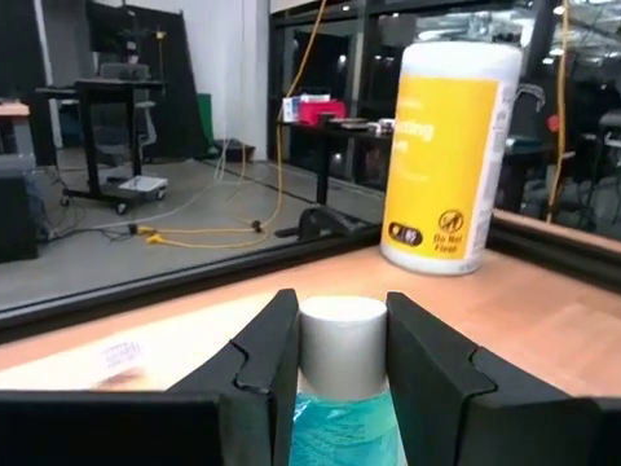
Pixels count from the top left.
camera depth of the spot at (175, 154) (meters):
4.9
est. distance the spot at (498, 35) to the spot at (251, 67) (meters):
2.7
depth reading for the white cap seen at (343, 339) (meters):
0.1
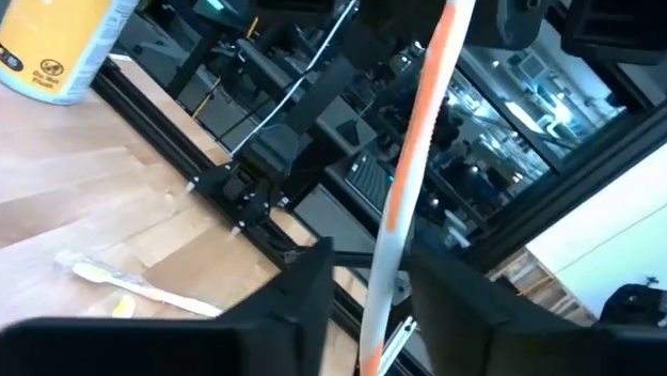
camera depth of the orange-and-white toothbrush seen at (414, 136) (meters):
0.1
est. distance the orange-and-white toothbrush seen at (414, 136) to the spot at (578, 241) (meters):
3.4
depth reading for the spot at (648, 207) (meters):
2.6
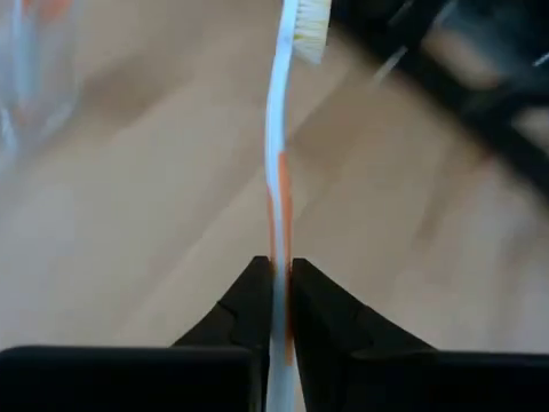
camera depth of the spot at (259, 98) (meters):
0.3
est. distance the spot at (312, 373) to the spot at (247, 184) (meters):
0.2
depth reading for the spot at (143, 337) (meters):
0.2
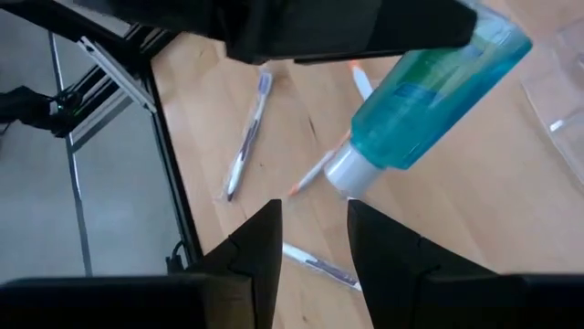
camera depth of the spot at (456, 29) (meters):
0.1
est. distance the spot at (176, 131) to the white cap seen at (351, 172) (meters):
0.4
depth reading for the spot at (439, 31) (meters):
0.1
